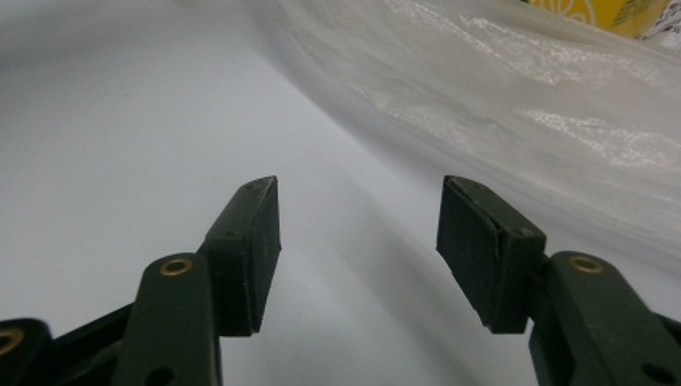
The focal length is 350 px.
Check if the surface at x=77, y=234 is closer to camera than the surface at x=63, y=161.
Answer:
Yep
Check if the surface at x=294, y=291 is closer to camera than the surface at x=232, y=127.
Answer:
Yep
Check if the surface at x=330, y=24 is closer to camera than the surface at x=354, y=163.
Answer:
Nope
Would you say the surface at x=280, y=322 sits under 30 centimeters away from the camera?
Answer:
Yep
